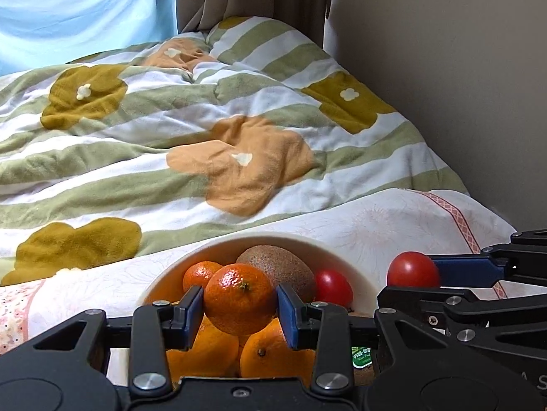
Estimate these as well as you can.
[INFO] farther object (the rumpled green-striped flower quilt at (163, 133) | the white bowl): The rumpled green-striped flower quilt
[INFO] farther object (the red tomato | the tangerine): The red tomato
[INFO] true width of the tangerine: 34 mm
